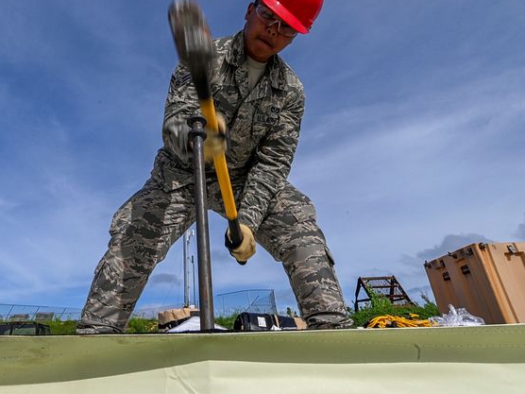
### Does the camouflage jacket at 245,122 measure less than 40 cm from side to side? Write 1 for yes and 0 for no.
0

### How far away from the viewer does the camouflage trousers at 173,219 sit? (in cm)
191 cm

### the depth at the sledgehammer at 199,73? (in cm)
137 cm

